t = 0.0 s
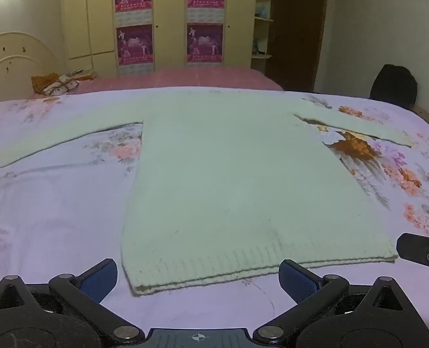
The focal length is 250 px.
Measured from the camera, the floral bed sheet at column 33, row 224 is 0.266 meters away.
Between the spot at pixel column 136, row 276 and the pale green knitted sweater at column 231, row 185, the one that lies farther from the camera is the pale green knitted sweater at column 231, row 185.
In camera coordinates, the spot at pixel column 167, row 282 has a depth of 0.220 meters.
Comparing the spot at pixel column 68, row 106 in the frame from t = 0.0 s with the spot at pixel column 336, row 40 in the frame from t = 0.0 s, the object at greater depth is the spot at pixel column 336, row 40 in the frame from t = 0.0 s.
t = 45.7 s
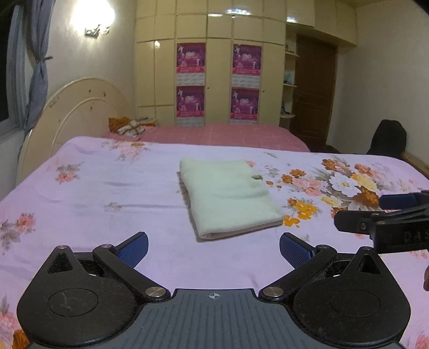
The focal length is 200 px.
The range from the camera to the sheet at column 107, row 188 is 0.491 meters.
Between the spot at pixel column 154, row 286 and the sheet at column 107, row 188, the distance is 0.504 meters.
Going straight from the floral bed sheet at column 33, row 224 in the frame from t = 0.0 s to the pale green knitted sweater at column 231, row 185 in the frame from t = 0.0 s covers 0.289 meters.
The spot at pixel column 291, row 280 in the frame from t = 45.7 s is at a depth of 0.069 meters.
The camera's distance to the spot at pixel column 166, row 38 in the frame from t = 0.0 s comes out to 2.412 meters.
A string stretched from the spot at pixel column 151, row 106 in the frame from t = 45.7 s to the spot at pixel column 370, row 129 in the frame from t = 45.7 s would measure 3.327 meters.
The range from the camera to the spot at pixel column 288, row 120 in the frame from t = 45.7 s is 3.148 meters.
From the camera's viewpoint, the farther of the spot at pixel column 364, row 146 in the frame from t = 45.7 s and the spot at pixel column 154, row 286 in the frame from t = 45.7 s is the spot at pixel column 364, row 146 in the frame from t = 45.7 s.
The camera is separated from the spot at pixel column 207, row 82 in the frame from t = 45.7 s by 2.480 meters.
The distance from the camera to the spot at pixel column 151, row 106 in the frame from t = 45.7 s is 2.628 meters.
